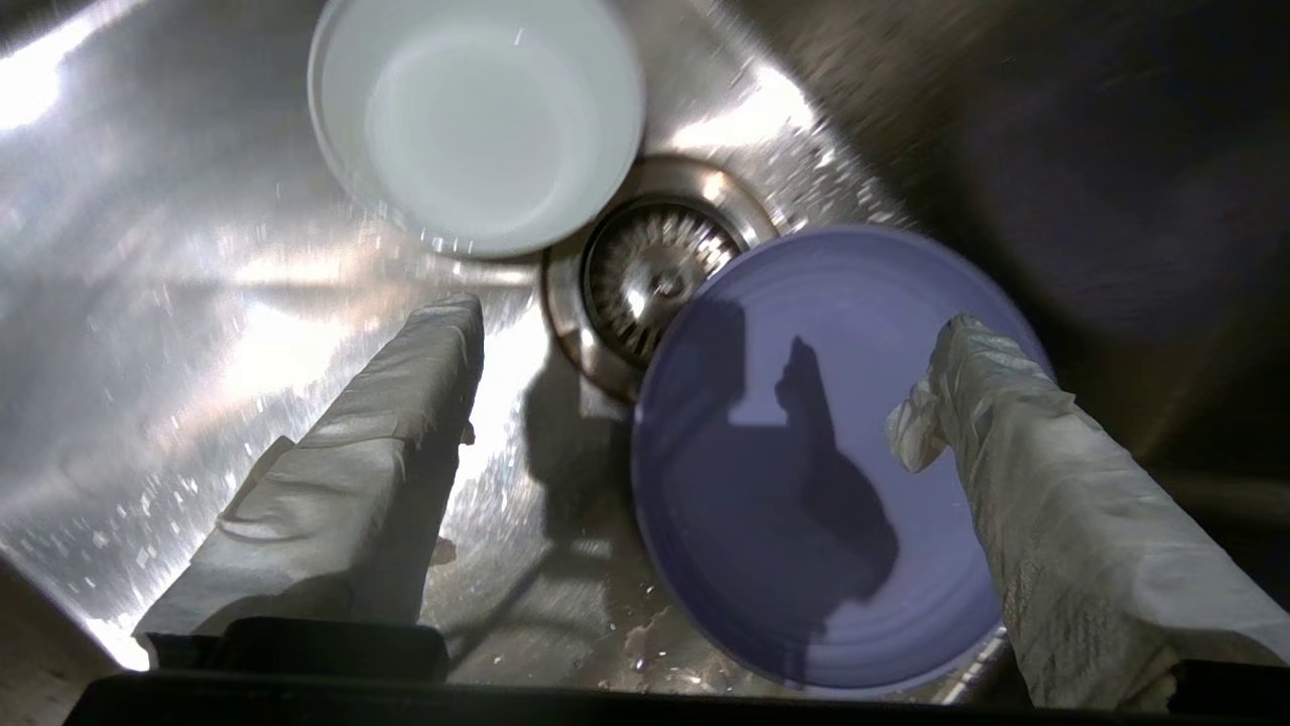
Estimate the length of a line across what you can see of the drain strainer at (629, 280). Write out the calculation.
Physical size ≈ 11.0 cm
Opposite edges: (566, 353), (723, 174)
Size in pixels = √((723 - 566)² + (353 - 174)²) = 238 px
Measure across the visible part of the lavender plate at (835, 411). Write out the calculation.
Physical size ≈ 19.9 cm
Opposite edges: (787, 682), (869, 227)
Size in pixels = √((869 - 787)² + (682 - 227)²) = 462 px
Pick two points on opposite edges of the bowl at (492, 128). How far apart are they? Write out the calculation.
Physical size ≈ 11.7 cm
Opposite edges: (314, 128), (641, 128)
Size in pixels = 641 - 314 = 327 px
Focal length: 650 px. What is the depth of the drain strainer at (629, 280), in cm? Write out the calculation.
Depth = focal length · physical size / size in pixels = 650 · 11.0 / 238 = 30.0 cm
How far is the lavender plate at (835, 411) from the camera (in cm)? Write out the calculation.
Depth = focal length · physical size / size in pixels = 650 · 19.9 / 462 = 28.0 cm
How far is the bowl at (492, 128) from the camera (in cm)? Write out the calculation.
Depth = focal length · physical size / size in pixels = 650 · 11.7 / 327 = 23.3 cm
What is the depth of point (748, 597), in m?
0.281
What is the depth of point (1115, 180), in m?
0.247
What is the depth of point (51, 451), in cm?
24.8
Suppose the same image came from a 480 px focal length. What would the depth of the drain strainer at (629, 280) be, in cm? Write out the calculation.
Depth = focal length · physical size / size in pixels = 480 · 11.0 / 238 = 22.2 cm
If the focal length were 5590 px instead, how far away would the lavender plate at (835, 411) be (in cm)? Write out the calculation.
Depth = focal length · physical size / size in pixels = 5590 · 19.9 / 462 = 240.8 cm
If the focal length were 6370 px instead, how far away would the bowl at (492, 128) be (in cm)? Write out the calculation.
Depth = focal length · physical size / size in pixels = 6370 · 11.7 / 327 = 227.9 cm
